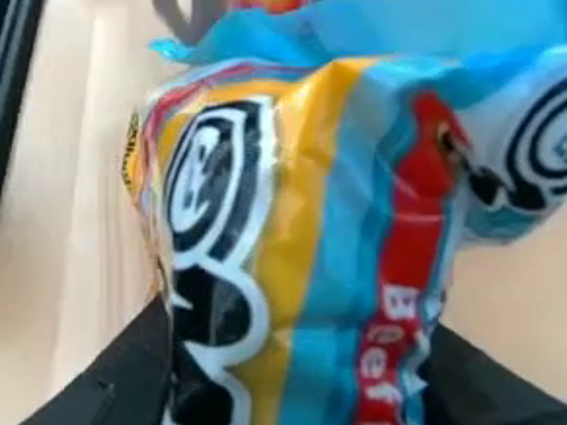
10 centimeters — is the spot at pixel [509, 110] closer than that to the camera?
Yes

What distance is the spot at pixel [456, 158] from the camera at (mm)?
~70 millimeters

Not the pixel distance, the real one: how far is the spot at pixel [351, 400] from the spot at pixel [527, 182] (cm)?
~3.2 centimeters

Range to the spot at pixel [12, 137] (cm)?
~34.9 centimeters

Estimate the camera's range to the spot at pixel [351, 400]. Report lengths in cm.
~6.4 centimeters

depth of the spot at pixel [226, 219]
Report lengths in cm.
~6.4 centimeters

